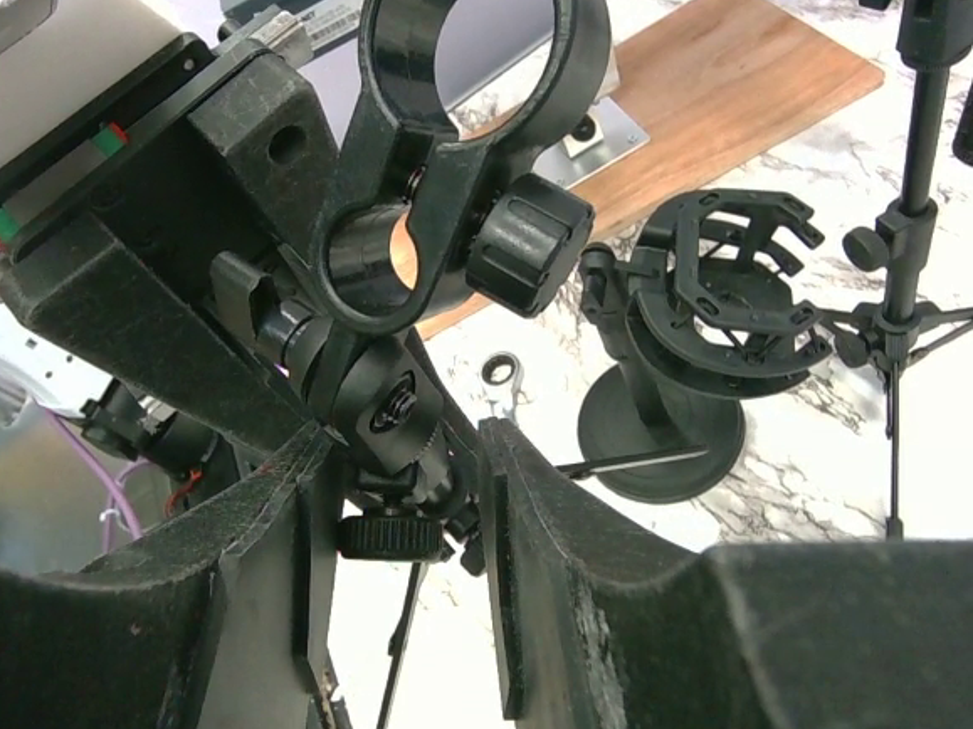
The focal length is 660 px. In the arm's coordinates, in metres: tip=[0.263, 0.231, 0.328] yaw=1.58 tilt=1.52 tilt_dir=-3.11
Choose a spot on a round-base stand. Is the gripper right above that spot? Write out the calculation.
Round-base stand: at (612, 432)
Where the gripper would land: (412, 431)
Error right in the image ≈ 0.007 m
Error up in the image ≈ 0.151 m
Image right, in the arm's axes = (cos(yaw), sin(yaw)) = (cos(1.58), sin(1.58)) = (-0.009, 1.000)
Image up, in the arm's axes = (-sin(yaw), cos(yaw)) = (-1.000, -0.009)
Move = error right · image right + error up · image up = 0.007 · (-0.009, 1.000) + 0.151 · (-1.000, -0.009) = (-0.151, 0.006) m
Target = tip + move = (0.263, 0.231) + (-0.151, 0.006) = (0.112, 0.237) m
Length of the move = √((-0.151)² + 0.006²) = 0.151 m
Lined up (within 0.02 m)? 0.151 ≥ 0.02, so no
